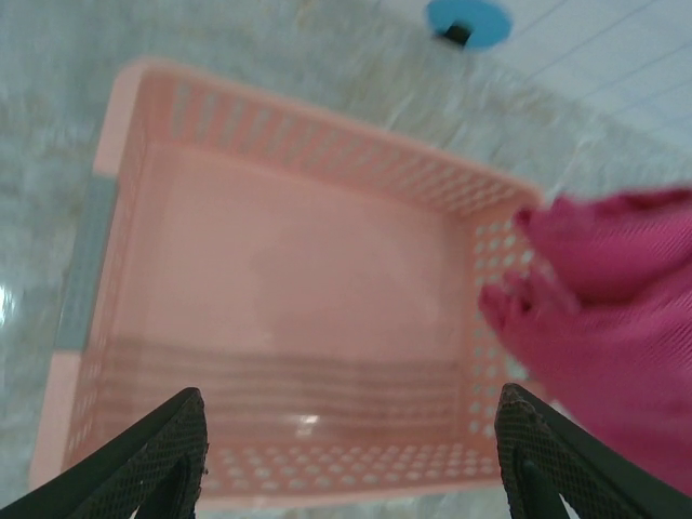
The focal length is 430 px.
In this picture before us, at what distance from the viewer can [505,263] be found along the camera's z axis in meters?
0.350

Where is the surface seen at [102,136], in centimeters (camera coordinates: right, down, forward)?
(-11.2, -5.8, 19.3)

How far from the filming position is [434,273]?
368 mm

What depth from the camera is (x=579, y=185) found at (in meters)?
0.474

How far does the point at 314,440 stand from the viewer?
30.3 cm

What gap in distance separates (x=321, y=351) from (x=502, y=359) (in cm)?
14.2

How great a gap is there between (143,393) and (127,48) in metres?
0.227

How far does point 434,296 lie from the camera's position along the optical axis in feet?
1.198

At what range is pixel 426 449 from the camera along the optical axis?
12.50 inches

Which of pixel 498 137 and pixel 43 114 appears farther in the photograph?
pixel 498 137

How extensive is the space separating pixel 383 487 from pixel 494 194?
22.6cm

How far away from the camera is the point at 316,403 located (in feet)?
1.006

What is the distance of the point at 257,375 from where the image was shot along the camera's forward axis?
0.956ft

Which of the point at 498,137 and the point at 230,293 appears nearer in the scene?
the point at 230,293

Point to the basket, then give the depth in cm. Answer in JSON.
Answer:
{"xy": [120, 195], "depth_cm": 21.0}

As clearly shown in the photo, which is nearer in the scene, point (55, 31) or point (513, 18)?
point (55, 31)

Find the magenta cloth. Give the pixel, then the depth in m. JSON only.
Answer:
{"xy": [611, 314], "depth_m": 0.151}

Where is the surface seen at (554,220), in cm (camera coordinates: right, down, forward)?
(8.3, -1.7, 16.7)

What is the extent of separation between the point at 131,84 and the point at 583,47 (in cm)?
41.6
